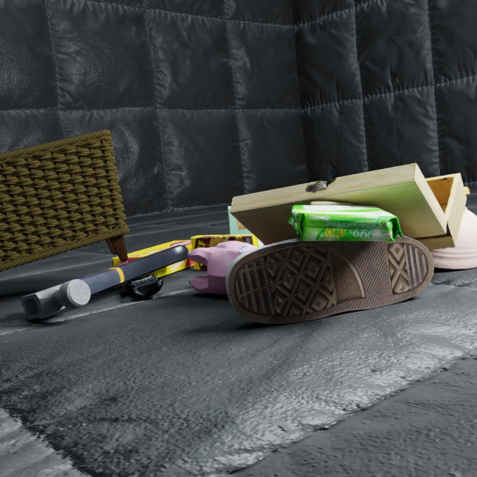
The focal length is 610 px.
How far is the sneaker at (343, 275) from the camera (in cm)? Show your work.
Opposite edges: (226, 291), (433, 260)
Real size across the line of sight ≈ 24.7 cm
Size in the image = √((433 − 226)² + (291 − 260)²) = 209 px
Distance = focal length × real size / size in the image = 610 × 24.7 / 209 = 72.1 cm
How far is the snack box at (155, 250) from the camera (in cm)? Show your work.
Opposite edges: (112, 264), (191, 243)
Real size across the line of sight ≈ 15.2 cm
Size in the image = √((191 − 112)² + (264 − 243)²) = 82 px
Distance = focal length × real size / size in the image = 610 × 15.2 / 82 = 113.1 cm
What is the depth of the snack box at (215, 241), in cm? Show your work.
Opposite edges: (190, 249), (263, 244)
Real size across the line of sight ≈ 12.7 cm
Size in the image = √((263 − 190)² + (249 − 244)²) = 73 px
Distance = focal length × real size / size in the image = 610 × 12.7 / 73 = 106.1 cm
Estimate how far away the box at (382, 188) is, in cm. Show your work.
Opposite edges: (231, 198), (466, 207)
Real size across the line of sight ≈ 31.6 cm
Size in the image = √((466 − 231)² + (207 − 198)²) = 235 px
Distance = focal length × real size / size in the image = 610 × 31.6 / 235 = 82.0 cm
